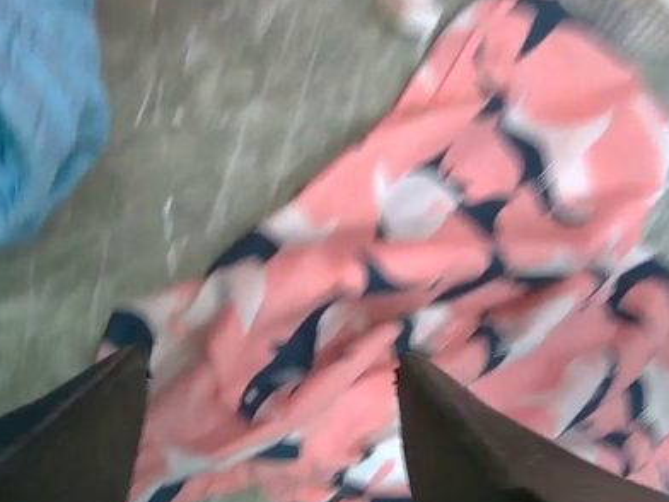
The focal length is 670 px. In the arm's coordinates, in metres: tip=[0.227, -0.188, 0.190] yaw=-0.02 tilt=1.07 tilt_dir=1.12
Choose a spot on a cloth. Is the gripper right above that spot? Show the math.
Cloth: at (468, 238)
Going straight down, the gripper lands at: (40, 337)
Error right in the image ≈ 0.213 m
Error up in the image ≈ 0.054 m
Image right, in the arm's axes = (cos(yaw), sin(yaw)) = (cos(-0.02), sin(-0.02)) = (1.000, -0.020)
Image up, in the arm's axes = (-sin(yaw), cos(yaw)) = (0.020, 1.000)
Move = error right * image right + error up * image up = 0.213 * (1.000, -0.020) + 0.054 * (0.020, 1.000) = (0.214, 0.050) m
New position = tip + move = (0.227, -0.188) + (0.214, 0.050) = (0.441, -0.138) m
Length of the move = sqrt(0.214^2 + 0.050^2) = 0.220 m
Lined up (within 0.02 m)? 0.220 >= 0.02, so no
